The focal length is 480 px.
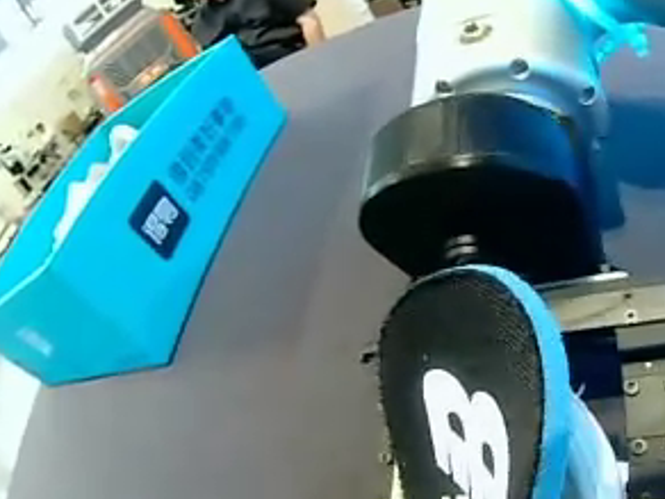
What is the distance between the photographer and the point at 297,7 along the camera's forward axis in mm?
1737

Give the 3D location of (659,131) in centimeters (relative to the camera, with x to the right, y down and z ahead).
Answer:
(22.5, -9.7, 28.4)

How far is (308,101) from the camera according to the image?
0.637 metres

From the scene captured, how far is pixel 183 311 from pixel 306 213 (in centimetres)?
14.1

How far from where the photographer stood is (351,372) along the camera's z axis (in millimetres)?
281

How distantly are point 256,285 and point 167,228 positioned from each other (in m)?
0.107

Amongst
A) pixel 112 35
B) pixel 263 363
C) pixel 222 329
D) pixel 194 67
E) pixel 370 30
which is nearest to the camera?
pixel 263 363

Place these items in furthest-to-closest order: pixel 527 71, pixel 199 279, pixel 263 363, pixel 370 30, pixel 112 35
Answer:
1. pixel 112 35
2. pixel 370 30
3. pixel 199 279
4. pixel 263 363
5. pixel 527 71

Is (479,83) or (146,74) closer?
(479,83)

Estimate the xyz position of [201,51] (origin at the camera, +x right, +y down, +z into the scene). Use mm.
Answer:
(-601, -845, 1897)

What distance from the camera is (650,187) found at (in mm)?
255

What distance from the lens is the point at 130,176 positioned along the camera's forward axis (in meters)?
0.399

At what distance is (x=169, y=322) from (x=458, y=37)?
326 mm

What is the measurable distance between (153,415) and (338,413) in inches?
7.41

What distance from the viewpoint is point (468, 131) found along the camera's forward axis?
0.397ft

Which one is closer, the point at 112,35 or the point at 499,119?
the point at 499,119

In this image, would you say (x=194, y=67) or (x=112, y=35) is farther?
(x=112, y=35)

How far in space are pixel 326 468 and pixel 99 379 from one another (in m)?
0.331

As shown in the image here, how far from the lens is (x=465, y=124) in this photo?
0.402 ft

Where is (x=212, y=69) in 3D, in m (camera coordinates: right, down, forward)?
(-0.145, -0.204, 0.513)

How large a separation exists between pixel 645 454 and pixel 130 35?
376.0cm

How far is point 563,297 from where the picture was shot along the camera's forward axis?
0.149m

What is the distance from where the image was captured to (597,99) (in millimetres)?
185
